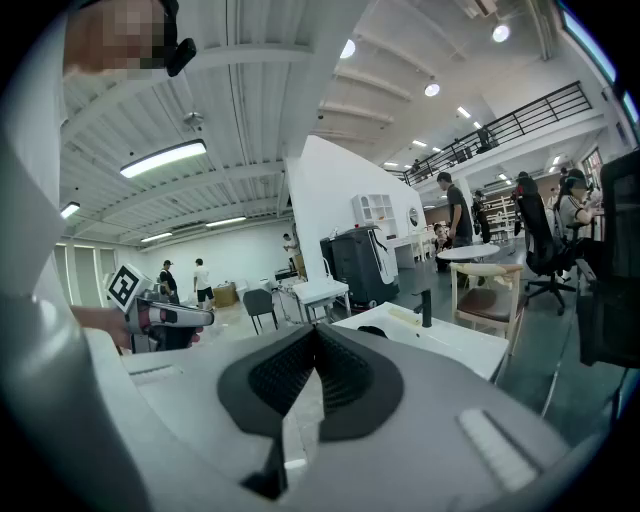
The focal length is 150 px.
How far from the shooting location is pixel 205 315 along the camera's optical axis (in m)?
0.217

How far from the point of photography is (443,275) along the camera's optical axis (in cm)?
229.4

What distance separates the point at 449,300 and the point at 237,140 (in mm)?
3540

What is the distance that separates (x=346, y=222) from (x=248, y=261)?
143.93 inches

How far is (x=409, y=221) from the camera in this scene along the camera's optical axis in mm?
4002

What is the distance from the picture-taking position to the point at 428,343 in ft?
1.663

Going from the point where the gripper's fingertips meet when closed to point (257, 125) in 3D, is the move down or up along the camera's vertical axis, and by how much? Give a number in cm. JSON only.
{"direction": "up", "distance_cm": 173.0}

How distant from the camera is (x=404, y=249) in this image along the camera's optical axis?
334.3cm

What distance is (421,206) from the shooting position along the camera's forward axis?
432.0 centimetres

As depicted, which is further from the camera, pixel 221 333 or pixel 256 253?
pixel 256 253

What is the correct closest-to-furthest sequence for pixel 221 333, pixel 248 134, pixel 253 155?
pixel 248 134 → pixel 253 155 → pixel 221 333

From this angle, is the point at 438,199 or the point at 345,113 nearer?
the point at 345,113

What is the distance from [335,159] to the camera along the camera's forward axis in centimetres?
335.3

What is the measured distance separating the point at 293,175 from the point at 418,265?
3426 mm

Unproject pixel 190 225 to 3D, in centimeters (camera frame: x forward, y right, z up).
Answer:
(421.1, -423.4, 90.3)

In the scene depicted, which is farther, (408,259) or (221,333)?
(408,259)

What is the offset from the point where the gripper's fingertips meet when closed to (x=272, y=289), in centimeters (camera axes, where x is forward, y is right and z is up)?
(498.8, -152.2, -124.5)

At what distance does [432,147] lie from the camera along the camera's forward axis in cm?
453.0

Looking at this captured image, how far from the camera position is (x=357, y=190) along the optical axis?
351.1cm

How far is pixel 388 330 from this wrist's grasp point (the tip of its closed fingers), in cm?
87.5

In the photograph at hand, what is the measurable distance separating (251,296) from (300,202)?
164.0 centimetres

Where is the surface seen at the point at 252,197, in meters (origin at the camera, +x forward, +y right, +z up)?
(3.886, -1.766, 1.518)

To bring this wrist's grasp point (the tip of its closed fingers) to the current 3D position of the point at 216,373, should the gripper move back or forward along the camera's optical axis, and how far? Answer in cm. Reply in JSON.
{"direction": "back", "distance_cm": 6.2}

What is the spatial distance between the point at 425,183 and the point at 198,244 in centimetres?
896.9

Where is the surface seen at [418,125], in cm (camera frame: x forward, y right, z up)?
(422.7, 400.5, 498.1)

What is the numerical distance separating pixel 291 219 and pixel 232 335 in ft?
13.703

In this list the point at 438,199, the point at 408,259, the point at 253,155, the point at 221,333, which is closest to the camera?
the point at 253,155
